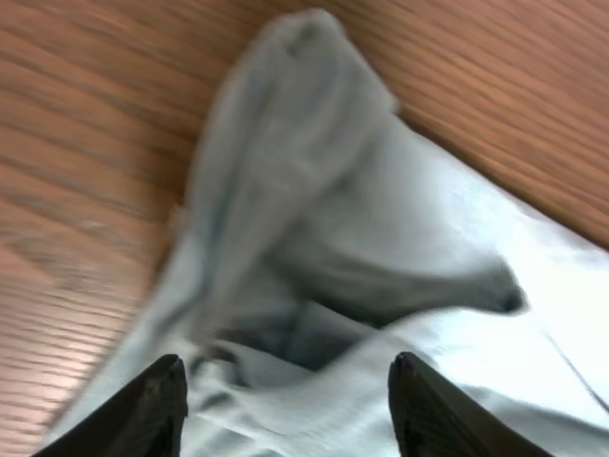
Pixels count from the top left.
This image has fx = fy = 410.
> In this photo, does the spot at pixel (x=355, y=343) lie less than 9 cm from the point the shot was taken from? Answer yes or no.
no
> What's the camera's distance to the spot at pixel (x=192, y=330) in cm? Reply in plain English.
About 14.8 cm.
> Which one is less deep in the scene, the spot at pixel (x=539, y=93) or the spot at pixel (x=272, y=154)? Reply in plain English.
Going with the spot at pixel (x=272, y=154).
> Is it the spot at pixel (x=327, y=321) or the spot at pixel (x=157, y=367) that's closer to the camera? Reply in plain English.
Going with the spot at pixel (x=157, y=367).
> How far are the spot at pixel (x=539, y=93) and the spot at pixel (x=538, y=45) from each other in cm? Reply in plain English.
I get 2.1 cm.
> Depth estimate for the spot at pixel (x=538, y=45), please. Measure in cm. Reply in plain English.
The spot at pixel (x=538, y=45) sits about 18.5 cm away.
